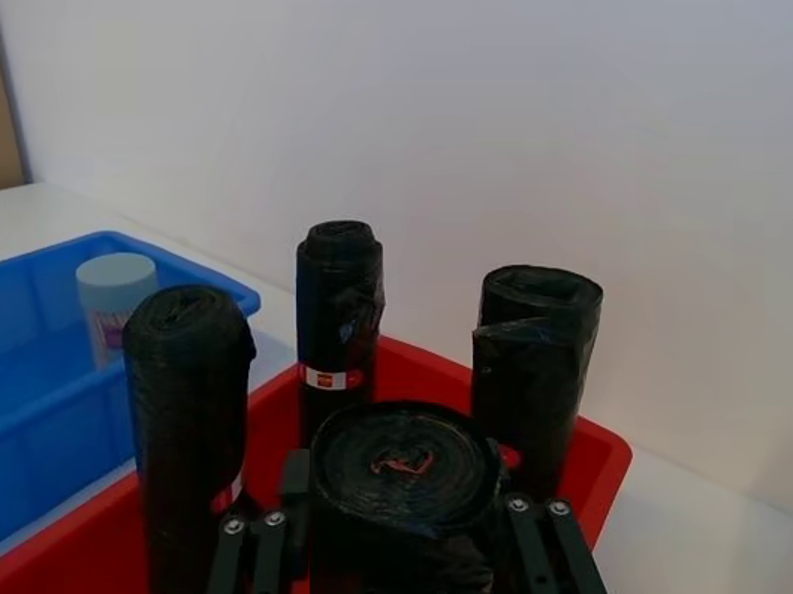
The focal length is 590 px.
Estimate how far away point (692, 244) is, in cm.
33.4
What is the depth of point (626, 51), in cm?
32.0
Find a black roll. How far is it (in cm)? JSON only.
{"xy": [190, 349], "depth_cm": 18.4}
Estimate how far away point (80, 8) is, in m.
0.60
